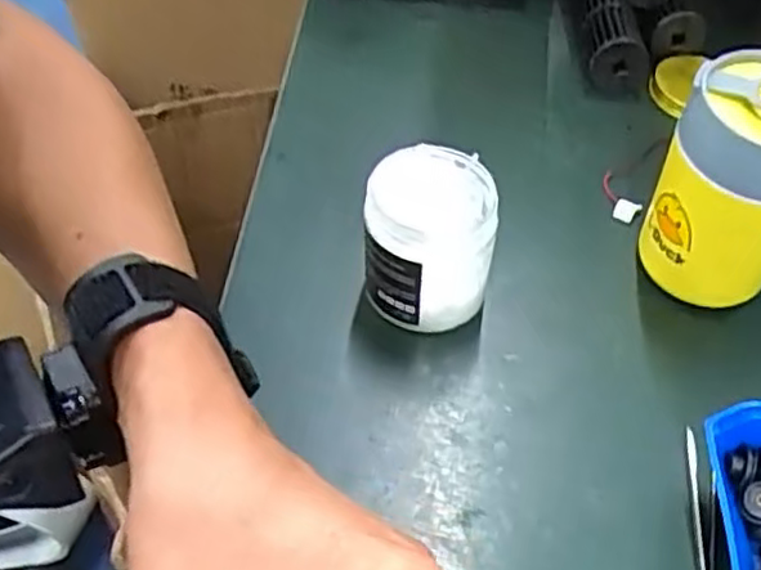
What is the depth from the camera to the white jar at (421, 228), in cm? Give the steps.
Edge pixels: (429, 144), (431, 335)
Physical size parallel to the image plane ≈ 11.2 cm
Apparent size = √((431 − 429)² + (335 − 144)²) = 191 px
Focal length ≈ 800 px
Depth = focal length × physical size ÷ apparent size = 800 × 11.2 ÷ 191 = 46.9 cm
